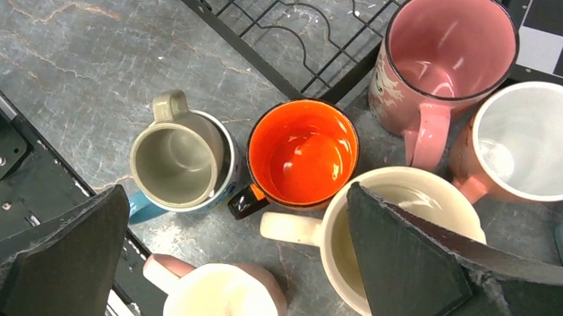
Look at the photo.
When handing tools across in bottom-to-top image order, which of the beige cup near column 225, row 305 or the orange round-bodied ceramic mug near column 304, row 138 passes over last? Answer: the orange round-bodied ceramic mug
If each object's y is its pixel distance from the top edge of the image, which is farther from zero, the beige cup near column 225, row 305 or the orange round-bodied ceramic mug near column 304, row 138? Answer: the beige cup
